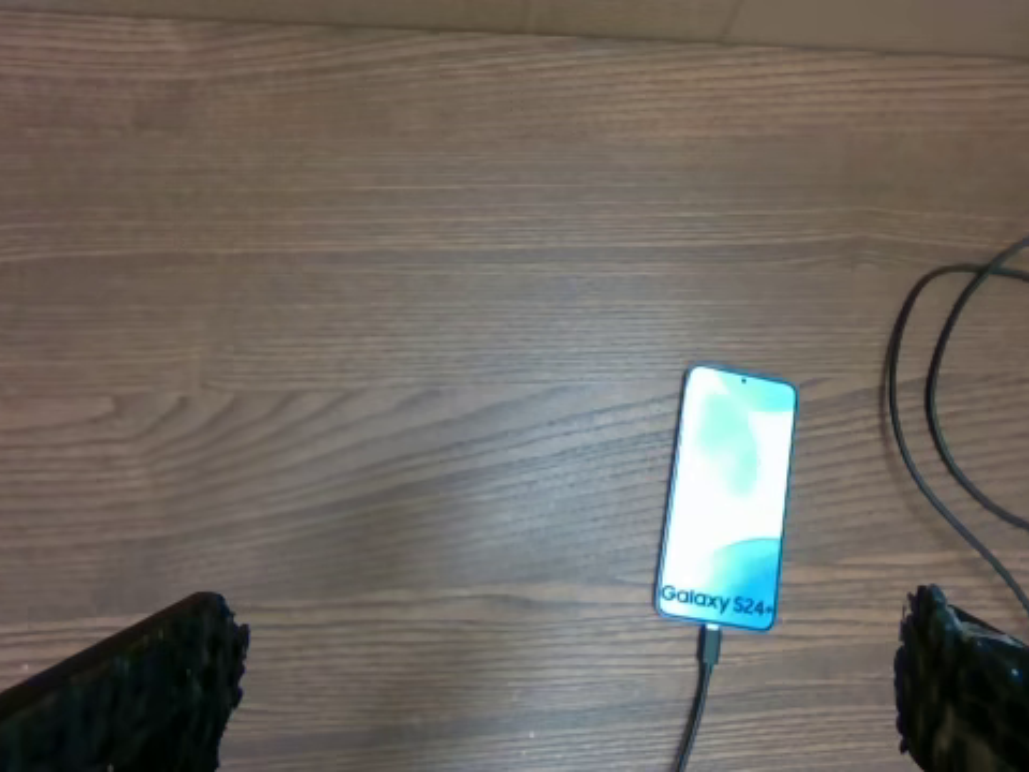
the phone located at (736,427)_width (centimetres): 8
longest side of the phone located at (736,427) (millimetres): 156
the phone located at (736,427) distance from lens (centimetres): 45
